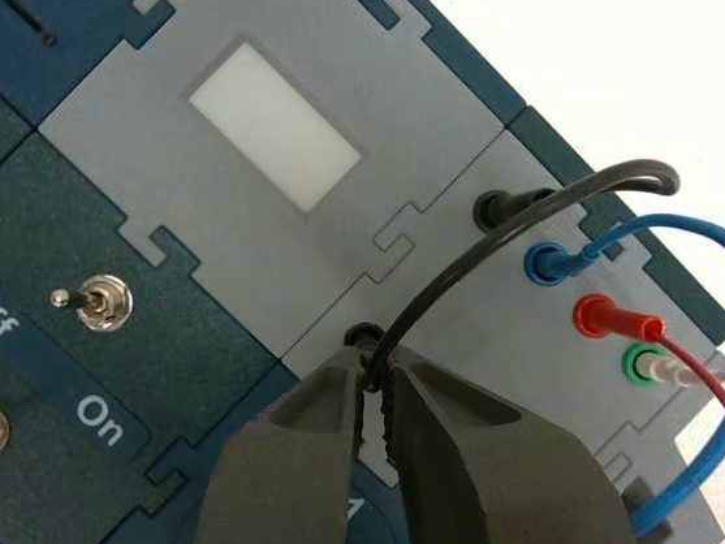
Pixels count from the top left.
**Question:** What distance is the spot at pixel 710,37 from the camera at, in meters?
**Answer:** 0.183

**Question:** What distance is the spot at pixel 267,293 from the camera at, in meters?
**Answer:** 0.168

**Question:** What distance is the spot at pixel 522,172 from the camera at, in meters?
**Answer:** 0.173

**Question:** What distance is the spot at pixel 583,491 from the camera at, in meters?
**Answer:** 0.073

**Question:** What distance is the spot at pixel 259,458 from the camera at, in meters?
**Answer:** 0.077

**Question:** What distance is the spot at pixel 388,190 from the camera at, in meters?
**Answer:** 0.170

